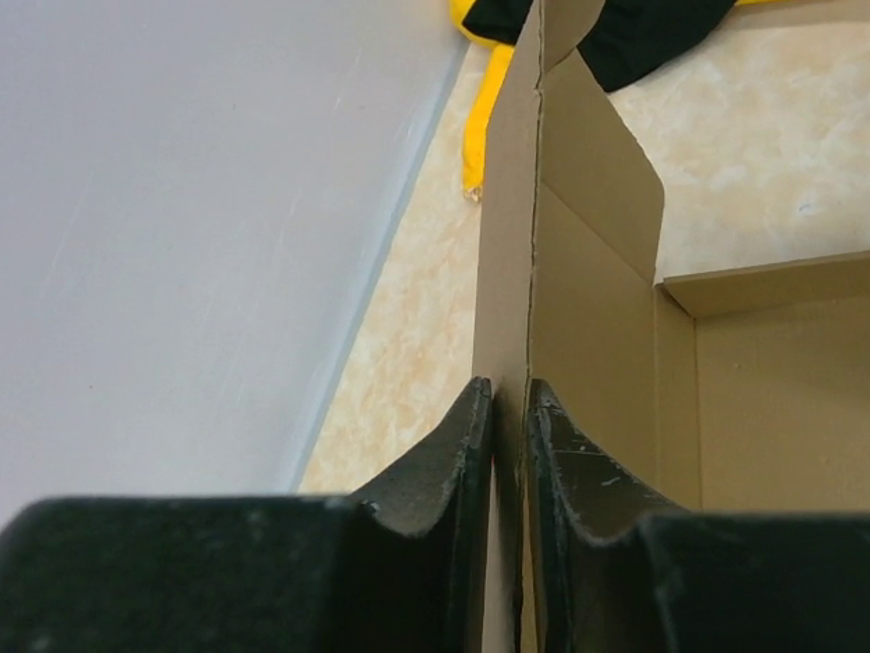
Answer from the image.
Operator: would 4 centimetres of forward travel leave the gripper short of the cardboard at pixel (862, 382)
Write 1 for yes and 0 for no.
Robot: 1
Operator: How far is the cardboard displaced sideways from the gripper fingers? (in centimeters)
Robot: 19.4 right
